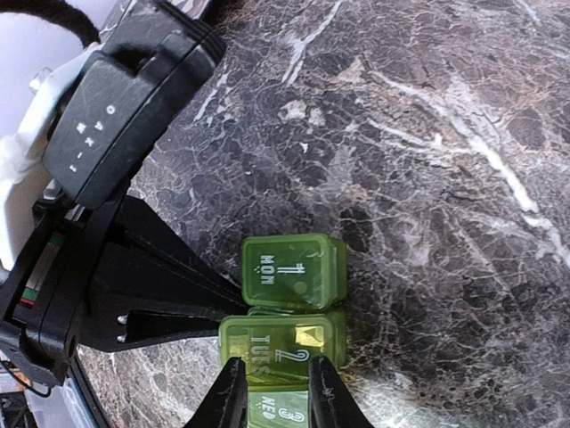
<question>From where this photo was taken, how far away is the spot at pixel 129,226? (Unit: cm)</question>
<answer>Its depth is about 10.8 centimetres.</answer>
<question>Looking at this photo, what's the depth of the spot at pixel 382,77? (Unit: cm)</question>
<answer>Somewhere near 12.6 centimetres.</answer>
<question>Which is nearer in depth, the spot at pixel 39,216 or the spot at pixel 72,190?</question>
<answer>The spot at pixel 72,190 is nearer.</answer>
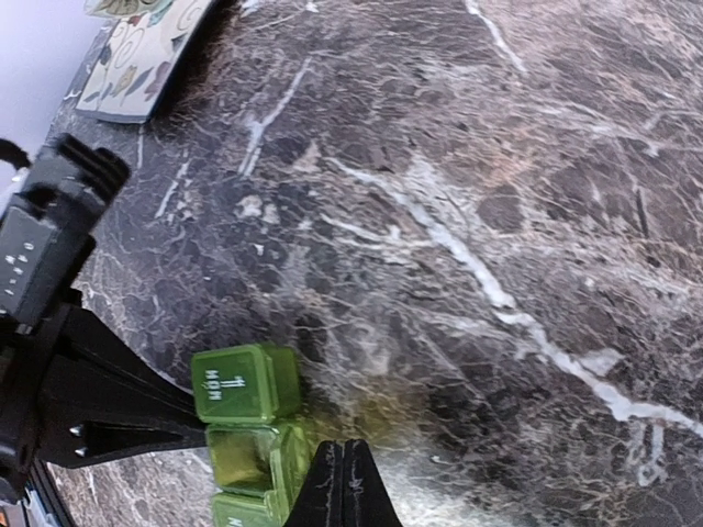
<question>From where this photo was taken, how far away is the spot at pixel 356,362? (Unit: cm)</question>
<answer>Its depth is about 13.3 centimetres.</answer>
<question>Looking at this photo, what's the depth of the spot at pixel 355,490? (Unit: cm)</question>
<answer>Somewhere near 6.9 centimetres.</answer>
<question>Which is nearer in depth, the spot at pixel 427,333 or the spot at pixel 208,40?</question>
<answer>The spot at pixel 427,333 is nearer.</answer>
